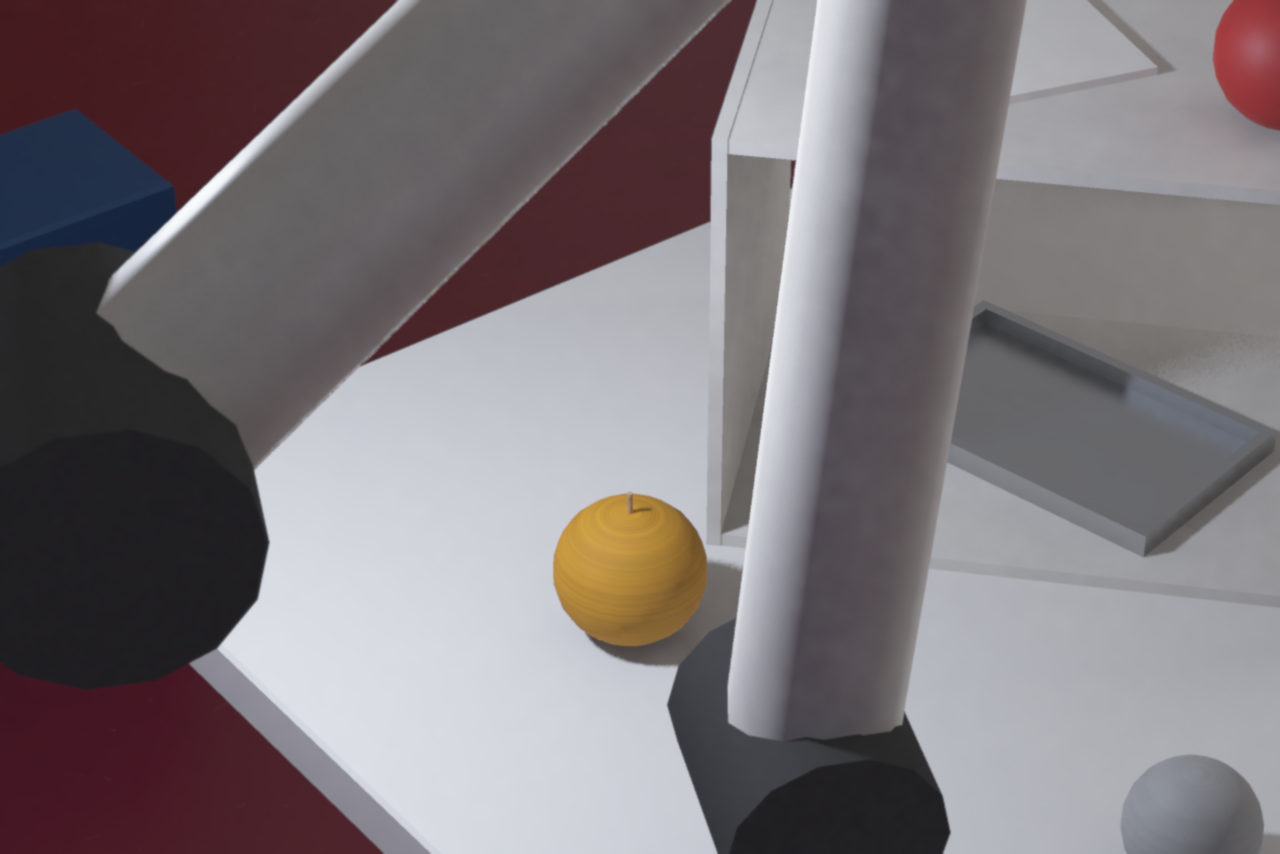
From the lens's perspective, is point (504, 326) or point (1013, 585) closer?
point (1013, 585)

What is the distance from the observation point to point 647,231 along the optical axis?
11.013 ft

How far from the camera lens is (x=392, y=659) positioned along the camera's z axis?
132.8 cm

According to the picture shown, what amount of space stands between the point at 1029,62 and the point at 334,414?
1.231ft

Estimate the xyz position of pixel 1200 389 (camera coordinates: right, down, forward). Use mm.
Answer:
(264, -18, 1480)

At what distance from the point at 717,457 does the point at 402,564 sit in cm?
14.7

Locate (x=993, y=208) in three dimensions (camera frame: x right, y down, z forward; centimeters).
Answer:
(18.3, -11.3, 162.6)

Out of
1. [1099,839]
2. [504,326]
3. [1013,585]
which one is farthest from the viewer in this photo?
[504,326]

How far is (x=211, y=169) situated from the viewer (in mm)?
3463

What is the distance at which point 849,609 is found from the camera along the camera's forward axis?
102.3 cm

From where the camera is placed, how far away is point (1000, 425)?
1.451 metres

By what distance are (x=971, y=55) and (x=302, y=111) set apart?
0.703 feet

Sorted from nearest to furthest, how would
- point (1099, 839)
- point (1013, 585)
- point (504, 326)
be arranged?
point (1099, 839), point (1013, 585), point (504, 326)

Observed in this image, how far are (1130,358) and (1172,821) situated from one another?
371 millimetres

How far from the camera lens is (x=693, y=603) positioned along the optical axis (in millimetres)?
1316

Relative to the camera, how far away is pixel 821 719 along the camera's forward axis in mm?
1049

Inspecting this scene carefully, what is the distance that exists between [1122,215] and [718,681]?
0.604 meters

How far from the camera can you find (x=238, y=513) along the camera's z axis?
2.521ft

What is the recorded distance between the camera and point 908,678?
1067mm

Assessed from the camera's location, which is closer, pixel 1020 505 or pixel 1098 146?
pixel 1098 146

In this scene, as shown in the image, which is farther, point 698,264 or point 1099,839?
point 698,264

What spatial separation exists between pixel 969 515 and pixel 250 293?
668 millimetres

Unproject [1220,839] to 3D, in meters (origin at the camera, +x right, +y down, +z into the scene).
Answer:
(0.218, 0.155, 1.178)
